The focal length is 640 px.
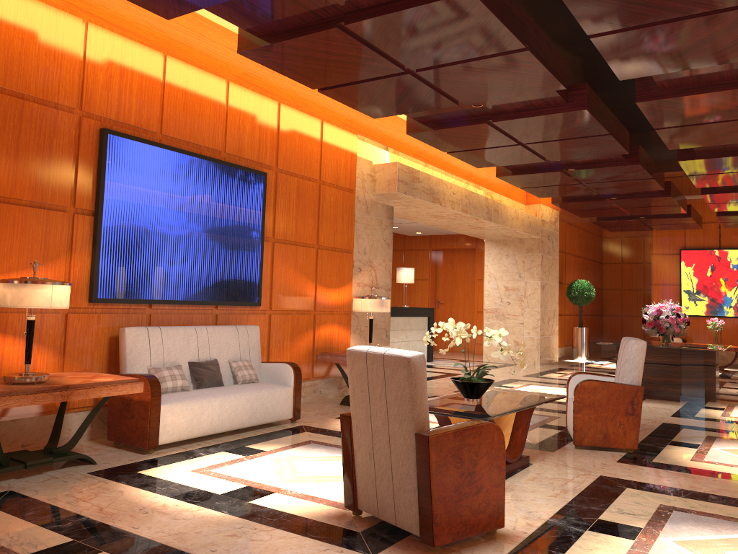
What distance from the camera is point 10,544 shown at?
3043mm

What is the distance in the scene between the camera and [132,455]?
481 centimetres

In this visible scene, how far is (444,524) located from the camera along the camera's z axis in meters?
3.10

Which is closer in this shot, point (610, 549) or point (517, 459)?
point (610, 549)

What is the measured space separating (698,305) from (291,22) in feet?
48.4

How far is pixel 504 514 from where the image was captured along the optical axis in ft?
11.1

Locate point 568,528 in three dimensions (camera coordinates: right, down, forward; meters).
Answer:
(1.10, 1.52, 3.51)

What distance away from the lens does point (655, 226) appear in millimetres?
15558

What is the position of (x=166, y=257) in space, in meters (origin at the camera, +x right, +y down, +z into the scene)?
(-1.85, 0.05, 5.83)

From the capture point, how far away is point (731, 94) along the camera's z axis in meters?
6.05

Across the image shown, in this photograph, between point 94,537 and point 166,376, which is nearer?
point 94,537

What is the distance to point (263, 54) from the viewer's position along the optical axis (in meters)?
5.44

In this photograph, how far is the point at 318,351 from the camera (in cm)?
777

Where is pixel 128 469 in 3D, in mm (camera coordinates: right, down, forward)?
(-1659, 1507, 4408)

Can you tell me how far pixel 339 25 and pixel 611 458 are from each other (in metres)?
4.08

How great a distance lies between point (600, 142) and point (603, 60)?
0.97m

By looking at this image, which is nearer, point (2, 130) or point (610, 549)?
point (610, 549)

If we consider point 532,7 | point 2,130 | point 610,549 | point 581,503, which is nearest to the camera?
point 610,549

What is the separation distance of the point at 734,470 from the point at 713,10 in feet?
11.3

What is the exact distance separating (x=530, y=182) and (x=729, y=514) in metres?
7.32

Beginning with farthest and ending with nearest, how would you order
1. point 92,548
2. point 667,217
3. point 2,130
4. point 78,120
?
point 667,217
point 78,120
point 2,130
point 92,548

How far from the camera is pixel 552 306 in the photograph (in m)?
14.5

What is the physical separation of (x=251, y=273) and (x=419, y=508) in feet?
13.3
